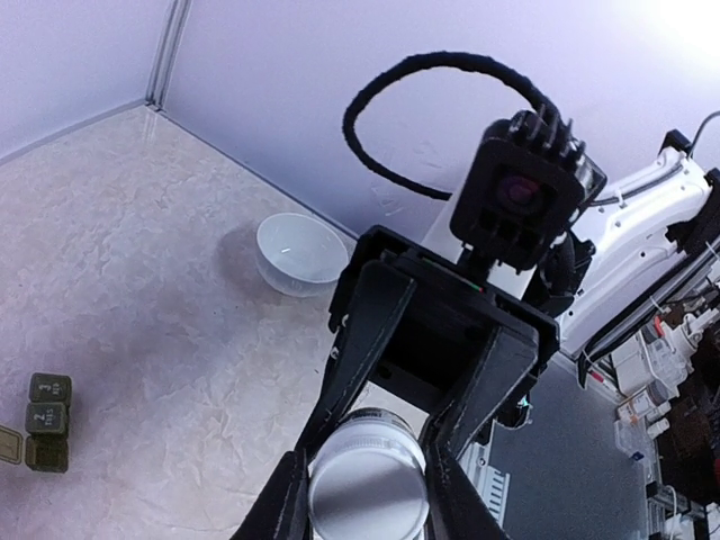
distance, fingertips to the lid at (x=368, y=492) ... 13 mm
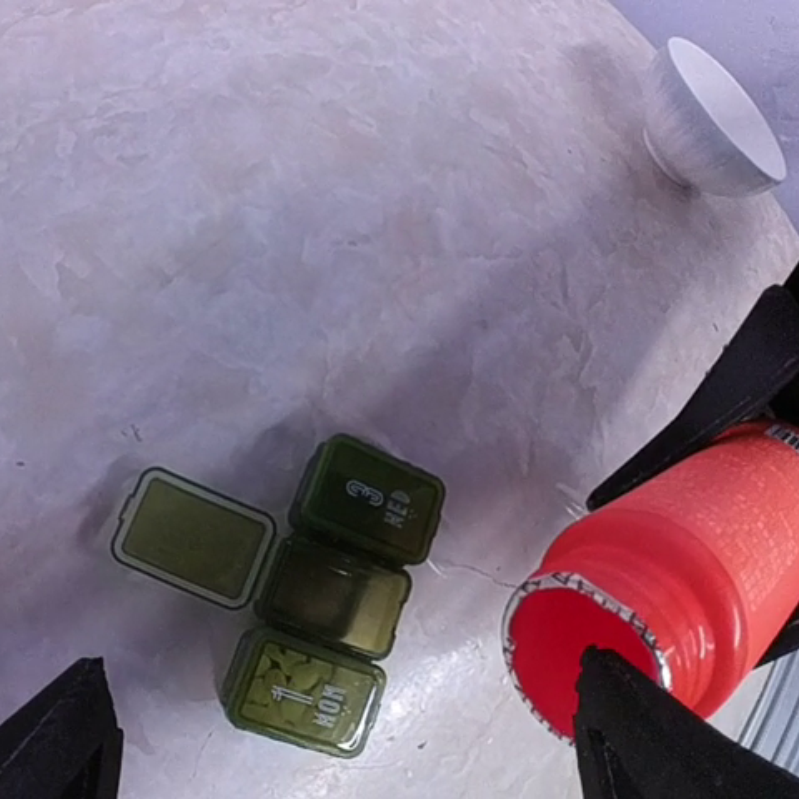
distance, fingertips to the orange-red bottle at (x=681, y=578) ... 63 mm
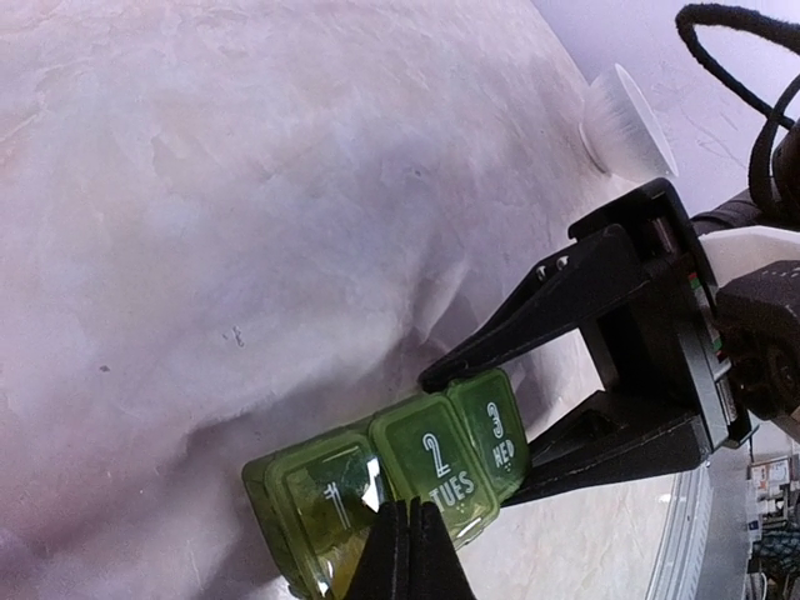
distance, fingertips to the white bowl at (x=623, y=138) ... 345 mm
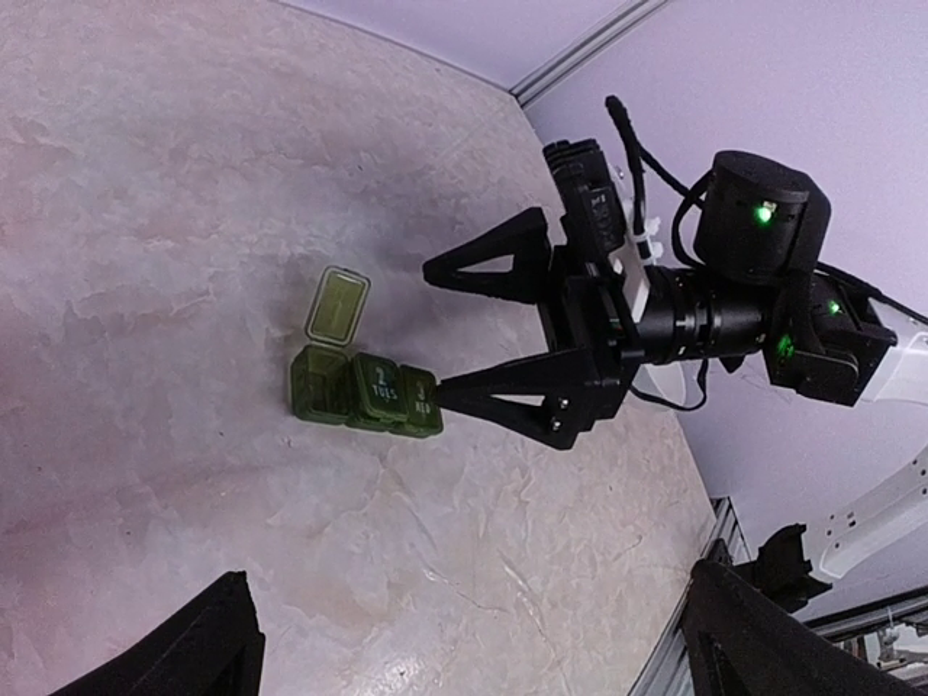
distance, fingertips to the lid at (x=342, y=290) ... 202 mm
